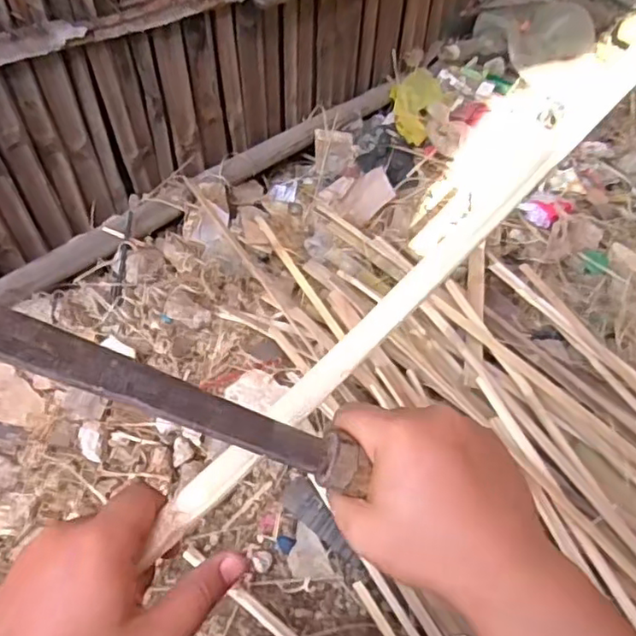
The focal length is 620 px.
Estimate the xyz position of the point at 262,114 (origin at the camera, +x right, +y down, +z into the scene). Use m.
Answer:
(-0.098, -0.362, 1.110)

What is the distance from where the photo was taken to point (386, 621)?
0.712m

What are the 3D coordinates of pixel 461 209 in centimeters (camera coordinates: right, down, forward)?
(25.1, -19.1, 109.1)

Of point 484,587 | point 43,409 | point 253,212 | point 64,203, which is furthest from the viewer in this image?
point 253,212

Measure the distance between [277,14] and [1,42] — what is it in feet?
1.462

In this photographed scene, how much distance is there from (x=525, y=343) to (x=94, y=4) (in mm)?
727

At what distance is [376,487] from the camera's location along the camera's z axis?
32.3cm

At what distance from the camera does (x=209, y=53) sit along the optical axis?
96.1 centimetres

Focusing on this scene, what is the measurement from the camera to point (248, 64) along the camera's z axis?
1.024 m

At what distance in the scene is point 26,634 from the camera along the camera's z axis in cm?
28.1

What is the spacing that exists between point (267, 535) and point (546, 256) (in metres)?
0.616

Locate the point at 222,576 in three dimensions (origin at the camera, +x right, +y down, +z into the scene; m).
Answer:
(-0.051, 0.139, 0.334)

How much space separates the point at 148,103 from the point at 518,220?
2.047ft

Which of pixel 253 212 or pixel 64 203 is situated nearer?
pixel 64 203

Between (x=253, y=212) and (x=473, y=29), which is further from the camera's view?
(x=473, y=29)

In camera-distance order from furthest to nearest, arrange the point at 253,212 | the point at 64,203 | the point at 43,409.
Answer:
the point at 253,212 > the point at 64,203 > the point at 43,409

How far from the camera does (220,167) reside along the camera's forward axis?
1054mm

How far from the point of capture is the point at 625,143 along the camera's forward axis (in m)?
1.213

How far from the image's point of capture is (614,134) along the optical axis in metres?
1.226

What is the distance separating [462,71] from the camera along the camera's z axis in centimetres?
130.7

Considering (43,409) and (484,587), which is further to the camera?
(43,409)

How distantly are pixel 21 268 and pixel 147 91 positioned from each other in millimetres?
315

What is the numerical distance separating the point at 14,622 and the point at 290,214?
2.881 feet
